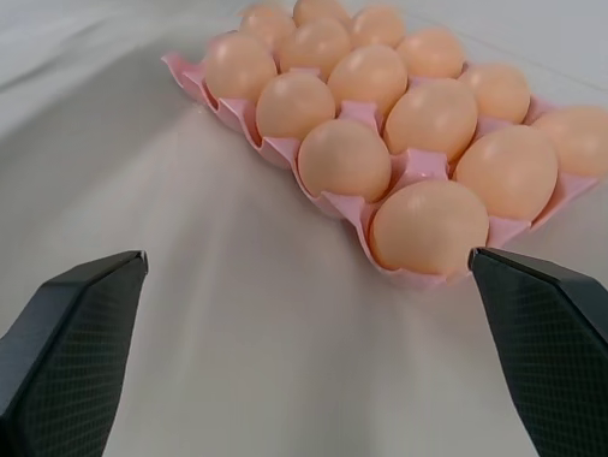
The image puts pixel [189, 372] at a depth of 18 centimetres.
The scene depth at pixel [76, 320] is 7 centimetres.
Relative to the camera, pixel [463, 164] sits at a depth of 21 centimetres.
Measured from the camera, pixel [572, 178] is 21 centimetres away.
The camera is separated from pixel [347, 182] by 19 centimetres.
